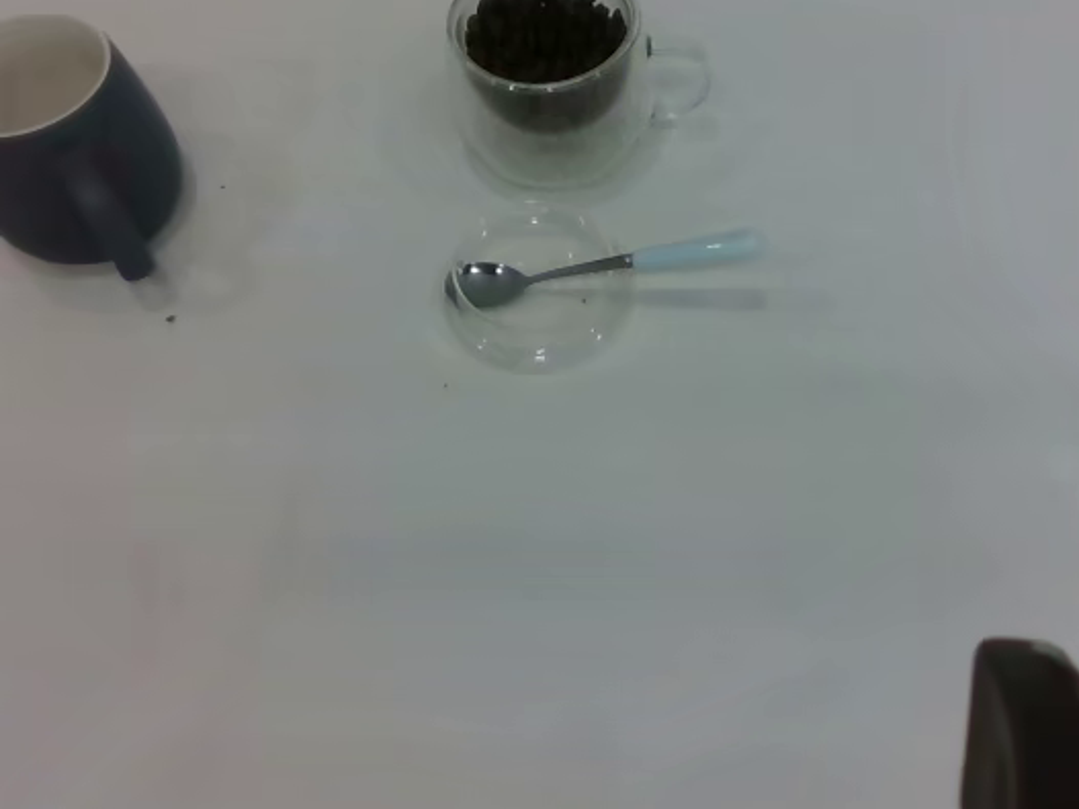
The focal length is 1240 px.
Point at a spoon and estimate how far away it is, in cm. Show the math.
Position in the image: (488, 283)
Opposite edges: (445, 289), (760, 251)
Size in pixels = √((760 − 445)² + (289 − 251)²) = 317 px
Actual size ≈ 14.6 cm
Depth = focal length × actual size / size in pixels = 1240 × 14.6 / 317 = 57.1 cm
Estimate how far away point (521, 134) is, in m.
0.586
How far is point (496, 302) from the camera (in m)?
0.564
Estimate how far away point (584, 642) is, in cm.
48.1
